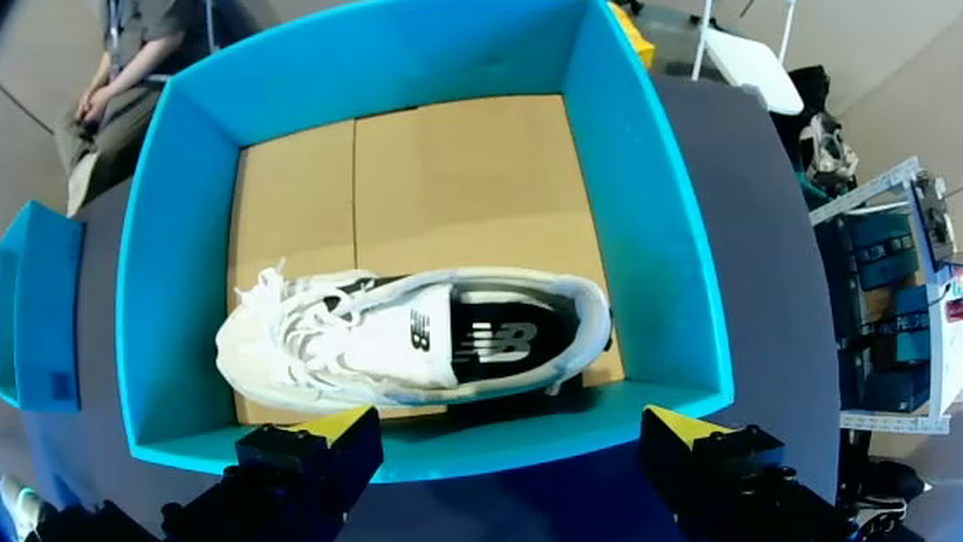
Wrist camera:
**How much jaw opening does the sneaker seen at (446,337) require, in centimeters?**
approx. 6.8cm

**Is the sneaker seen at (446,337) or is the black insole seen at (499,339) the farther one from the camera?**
the black insole

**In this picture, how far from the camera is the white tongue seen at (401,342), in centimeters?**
approx. 18.1cm

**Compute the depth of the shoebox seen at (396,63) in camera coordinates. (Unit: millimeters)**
approx. 258mm

